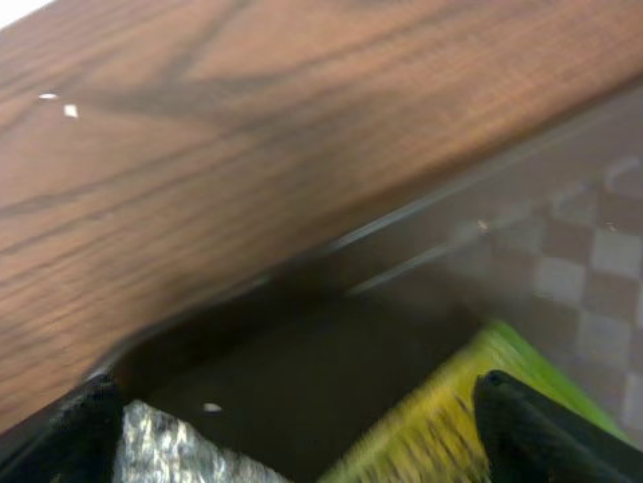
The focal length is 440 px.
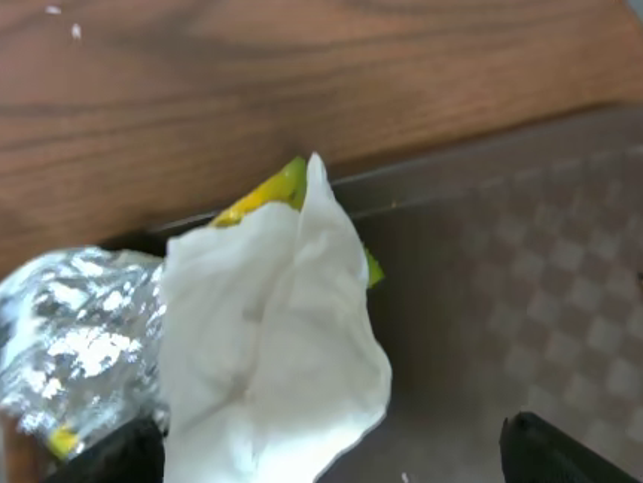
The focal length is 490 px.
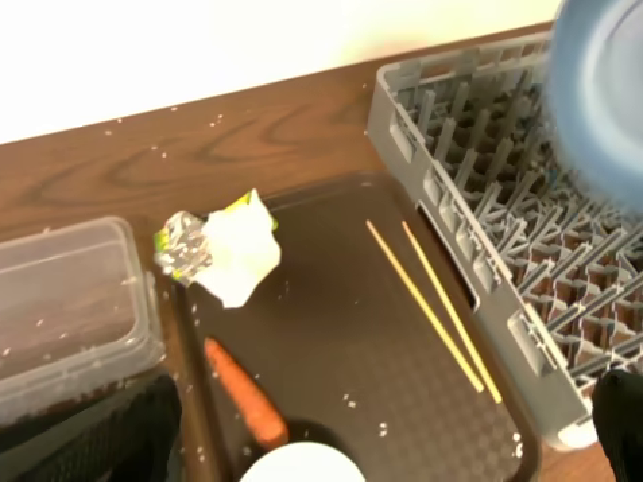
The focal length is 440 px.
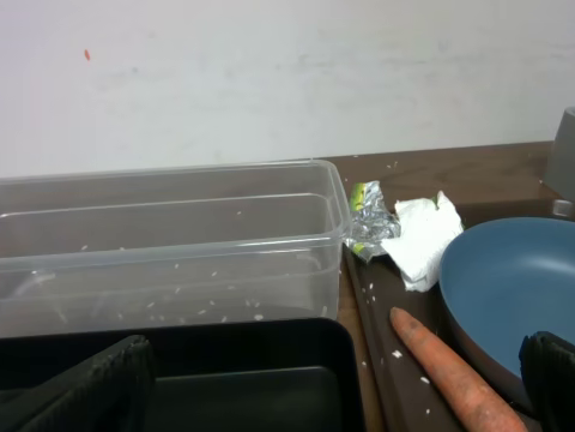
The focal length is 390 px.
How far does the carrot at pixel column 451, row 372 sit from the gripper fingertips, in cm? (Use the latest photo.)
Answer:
~18.3cm
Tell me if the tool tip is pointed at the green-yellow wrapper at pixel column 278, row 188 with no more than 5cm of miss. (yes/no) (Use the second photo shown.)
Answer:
yes
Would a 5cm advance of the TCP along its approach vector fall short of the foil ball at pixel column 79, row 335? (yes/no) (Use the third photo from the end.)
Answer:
no
